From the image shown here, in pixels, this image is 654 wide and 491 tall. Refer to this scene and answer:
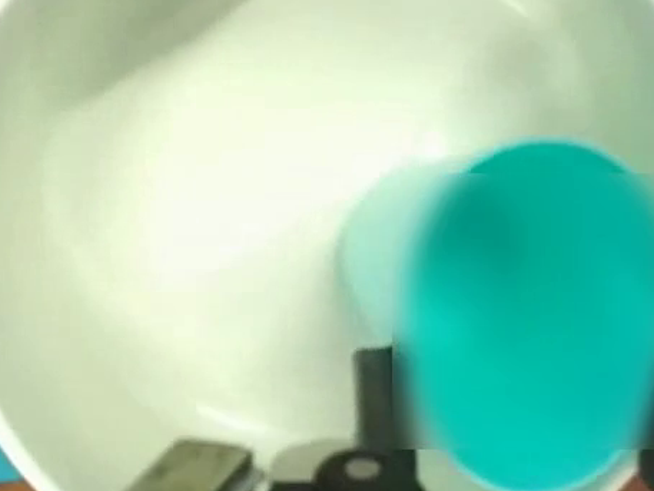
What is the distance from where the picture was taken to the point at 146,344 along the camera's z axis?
21.8cm

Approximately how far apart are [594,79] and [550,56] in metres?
0.011

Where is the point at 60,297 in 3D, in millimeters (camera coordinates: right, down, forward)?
(-51, 10, 201)

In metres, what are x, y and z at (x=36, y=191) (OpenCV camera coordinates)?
(-0.053, -0.010, 0.196)

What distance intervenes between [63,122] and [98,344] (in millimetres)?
44

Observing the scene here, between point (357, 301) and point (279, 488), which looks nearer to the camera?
point (279, 488)

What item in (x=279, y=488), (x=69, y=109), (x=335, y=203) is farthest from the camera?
(x=335, y=203)

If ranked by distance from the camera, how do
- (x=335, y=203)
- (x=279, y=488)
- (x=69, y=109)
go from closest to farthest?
(x=279, y=488) → (x=69, y=109) → (x=335, y=203)

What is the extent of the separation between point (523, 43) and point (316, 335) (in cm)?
7.3

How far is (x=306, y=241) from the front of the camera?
0.726ft

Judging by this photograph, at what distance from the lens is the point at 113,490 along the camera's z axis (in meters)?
0.186

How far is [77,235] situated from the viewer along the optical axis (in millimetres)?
208

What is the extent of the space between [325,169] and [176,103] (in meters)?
0.033

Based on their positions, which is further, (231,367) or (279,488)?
(231,367)

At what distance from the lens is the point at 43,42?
179 millimetres

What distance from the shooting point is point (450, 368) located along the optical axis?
0.149 meters

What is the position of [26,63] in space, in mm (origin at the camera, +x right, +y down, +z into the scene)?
(-50, -30, 178)

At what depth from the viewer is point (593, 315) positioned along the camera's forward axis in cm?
14.8

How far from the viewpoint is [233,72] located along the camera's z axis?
8.45 inches

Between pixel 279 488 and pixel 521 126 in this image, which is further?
pixel 521 126

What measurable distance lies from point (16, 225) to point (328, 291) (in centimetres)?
6.6

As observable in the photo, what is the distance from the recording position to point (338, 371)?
0.224 m

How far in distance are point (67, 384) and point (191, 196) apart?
0.048 metres
